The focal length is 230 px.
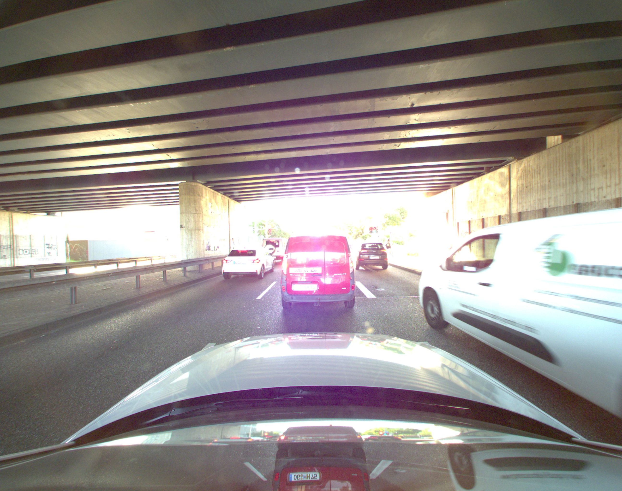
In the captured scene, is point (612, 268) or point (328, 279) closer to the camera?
point (612, 268)

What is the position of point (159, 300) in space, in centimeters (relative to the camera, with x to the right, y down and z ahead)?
(-435, 155, 648)

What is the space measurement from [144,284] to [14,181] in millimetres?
11653

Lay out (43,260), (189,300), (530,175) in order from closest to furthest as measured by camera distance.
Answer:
(189,300) < (530,175) < (43,260)

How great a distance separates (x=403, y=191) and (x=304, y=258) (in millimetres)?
15297

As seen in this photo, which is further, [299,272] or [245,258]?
[245,258]

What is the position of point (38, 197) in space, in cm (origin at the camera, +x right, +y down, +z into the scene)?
(-1946, -324, 1636)

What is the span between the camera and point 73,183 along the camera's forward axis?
14.4 metres

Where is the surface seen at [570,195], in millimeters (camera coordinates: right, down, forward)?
(8528, -1603, 7777)

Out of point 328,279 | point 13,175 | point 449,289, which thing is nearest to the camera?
point 449,289

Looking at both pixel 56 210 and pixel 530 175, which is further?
pixel 56 210

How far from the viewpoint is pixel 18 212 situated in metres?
20.5

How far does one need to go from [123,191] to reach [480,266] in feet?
63.6

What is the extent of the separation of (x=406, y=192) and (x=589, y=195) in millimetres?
11166

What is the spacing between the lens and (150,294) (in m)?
6.81

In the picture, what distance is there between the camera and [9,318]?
4.46 metres

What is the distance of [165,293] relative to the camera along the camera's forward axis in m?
7.41

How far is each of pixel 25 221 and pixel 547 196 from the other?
120 feet

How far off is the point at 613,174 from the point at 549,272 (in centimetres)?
805

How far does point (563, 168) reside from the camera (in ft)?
26.2

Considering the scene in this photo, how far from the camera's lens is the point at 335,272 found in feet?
17.1

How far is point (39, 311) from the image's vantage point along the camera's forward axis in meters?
4.97

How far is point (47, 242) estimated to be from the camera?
73.4 ft
